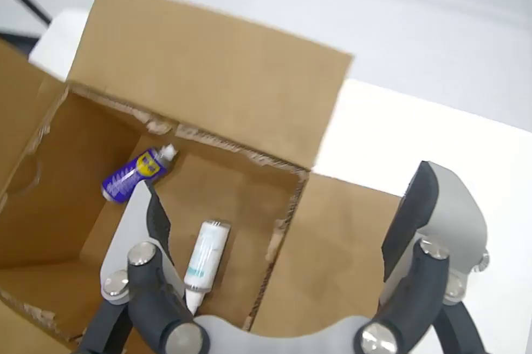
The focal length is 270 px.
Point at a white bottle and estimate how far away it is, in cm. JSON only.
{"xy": [209, 255], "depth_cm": 34.8}
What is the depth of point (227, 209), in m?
0.396
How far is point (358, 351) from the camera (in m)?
0.057
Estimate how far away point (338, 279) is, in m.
0.207
